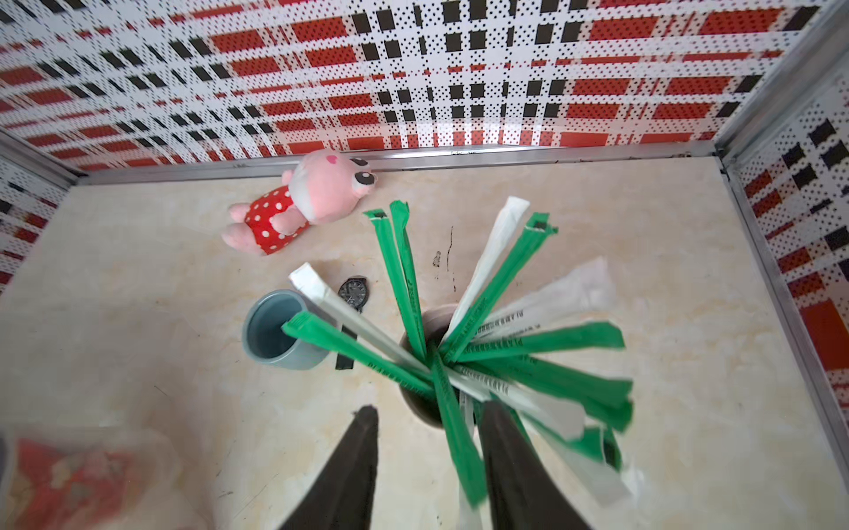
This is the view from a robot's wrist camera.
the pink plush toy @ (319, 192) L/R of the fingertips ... Left.
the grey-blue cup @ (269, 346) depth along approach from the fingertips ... 21 centimeters.
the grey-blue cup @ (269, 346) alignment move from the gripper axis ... Left: 19 centimeters / down: 15 centimeters.
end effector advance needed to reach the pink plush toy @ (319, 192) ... 32 centimeters.
